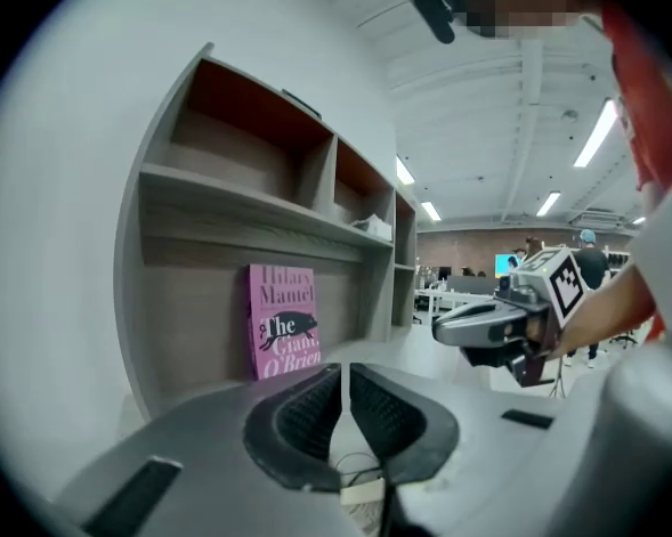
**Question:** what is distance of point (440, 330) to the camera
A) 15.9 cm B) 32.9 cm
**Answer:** A

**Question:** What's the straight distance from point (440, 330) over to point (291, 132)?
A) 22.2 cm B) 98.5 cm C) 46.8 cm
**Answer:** C

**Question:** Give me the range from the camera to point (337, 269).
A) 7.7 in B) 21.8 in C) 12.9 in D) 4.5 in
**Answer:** B

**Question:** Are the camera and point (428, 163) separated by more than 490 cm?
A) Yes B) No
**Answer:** B

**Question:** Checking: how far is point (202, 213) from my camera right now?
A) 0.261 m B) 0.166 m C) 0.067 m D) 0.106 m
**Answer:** A

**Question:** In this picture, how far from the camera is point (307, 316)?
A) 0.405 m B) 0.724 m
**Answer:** A

